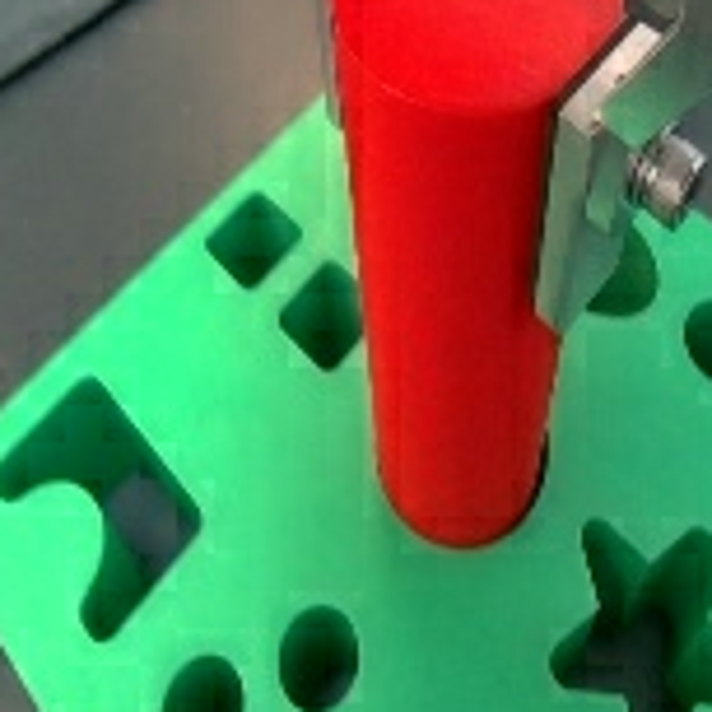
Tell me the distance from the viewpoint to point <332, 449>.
Roughly 224 mm
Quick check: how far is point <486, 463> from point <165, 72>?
Roughly 282 mm
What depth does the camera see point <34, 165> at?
Roughly 363 mm
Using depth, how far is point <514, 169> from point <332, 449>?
Roughly 122 mm
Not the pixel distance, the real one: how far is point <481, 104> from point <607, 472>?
Roughly 129 mm
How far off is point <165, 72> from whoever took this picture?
Roughly 384 mm
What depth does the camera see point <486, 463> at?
Roughly 169 mm
